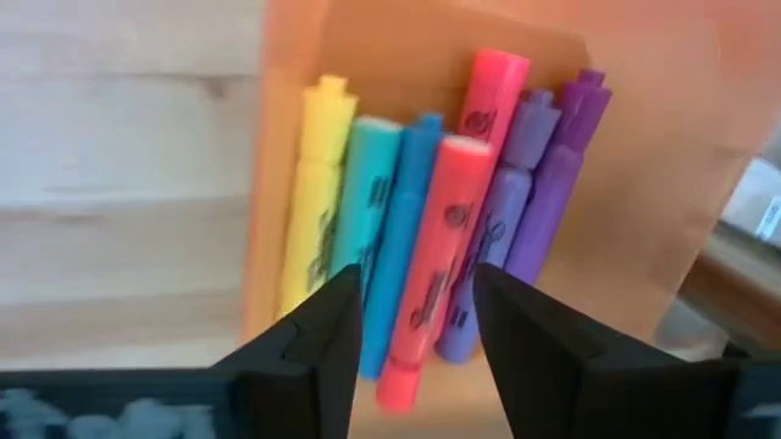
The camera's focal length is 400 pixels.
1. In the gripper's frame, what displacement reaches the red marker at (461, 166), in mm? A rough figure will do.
13 right, 25 up and 33 forward
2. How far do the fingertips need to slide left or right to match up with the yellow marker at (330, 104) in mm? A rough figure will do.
30 left
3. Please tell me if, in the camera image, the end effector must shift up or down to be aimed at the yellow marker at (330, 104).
up
